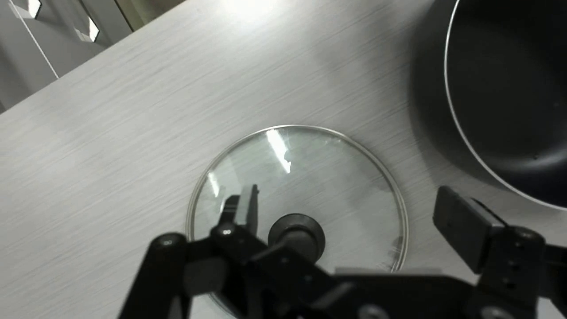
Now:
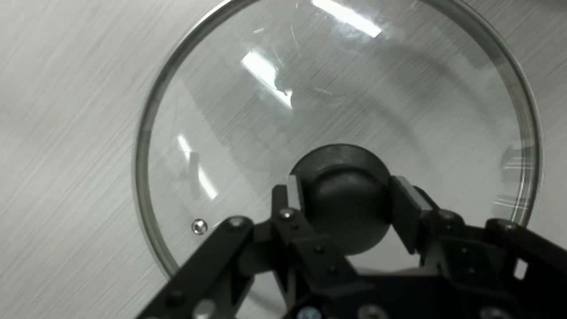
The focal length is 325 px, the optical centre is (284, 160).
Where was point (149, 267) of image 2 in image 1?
hidden
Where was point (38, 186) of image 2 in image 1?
[96, 211]
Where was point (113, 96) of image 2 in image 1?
[173, 170]
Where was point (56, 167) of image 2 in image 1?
[115, 203]
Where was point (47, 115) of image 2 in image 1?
[125, 168]
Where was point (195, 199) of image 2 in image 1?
hidden
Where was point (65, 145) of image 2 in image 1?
[128, 190]
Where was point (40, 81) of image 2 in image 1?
[130, 146]
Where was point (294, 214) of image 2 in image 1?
on the gripper
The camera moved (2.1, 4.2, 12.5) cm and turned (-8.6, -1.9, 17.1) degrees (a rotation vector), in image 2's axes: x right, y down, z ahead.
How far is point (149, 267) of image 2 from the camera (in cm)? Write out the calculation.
Match in image 1: hidden, so can't triangulate
Depth: about 30.7 cm
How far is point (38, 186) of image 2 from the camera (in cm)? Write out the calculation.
Match in image 1: (96, 211)
Lens distortion: small
Without the rotation = (96, 211) rotated by (8.6, 1.9, -17.1) degrees = (129, 211)
Disparity in x = 129 - 38 = 91 px
Pixels from centre = 129 - 284 = -155 px
Depth = (focal length * move right - pixels from centre * move ahead) / disparity = (325 * 2.1 - (-155) * 12.5) / 91 = (682.5 - (-1937.5)) / 91 = 2620 / 91 = 28.8 cm
